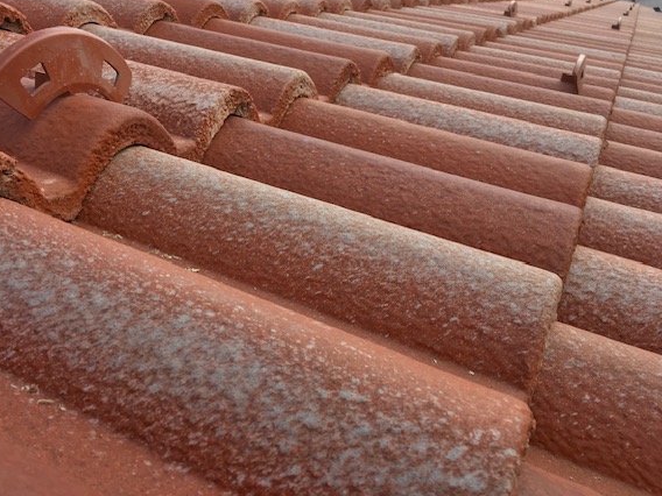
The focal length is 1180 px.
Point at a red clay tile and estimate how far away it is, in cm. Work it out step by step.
Location: (332, 261)
Endpoints: (98, 181), (542, 331)
Apparent size = sqrt((542 - 98)^2 + (331 - 181)^2) = 469 px
Actual size ≈ 30.0 cm
Distance from the camera = focal length * actual size / apparent size = 1180 * 30.0 / 469 = 75.5 cm
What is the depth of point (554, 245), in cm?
82.2
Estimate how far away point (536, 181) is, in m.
0.96
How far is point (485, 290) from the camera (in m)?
0.72
